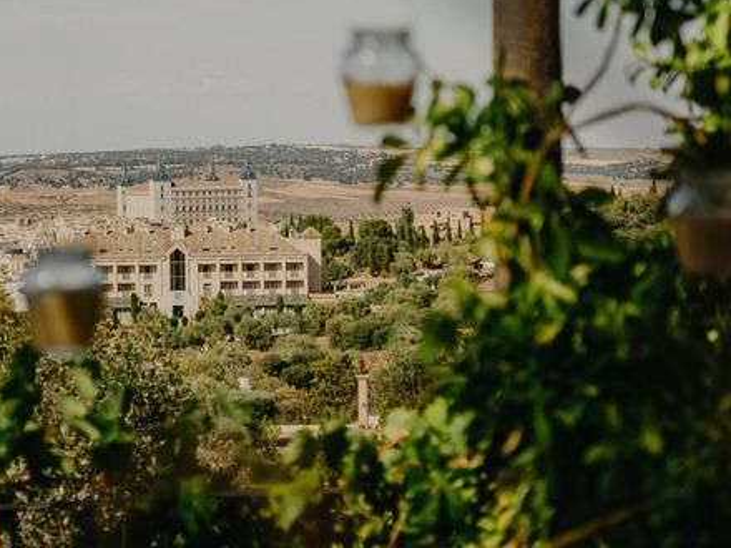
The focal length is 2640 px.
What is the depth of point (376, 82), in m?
2.406
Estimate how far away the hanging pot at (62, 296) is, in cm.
245.3
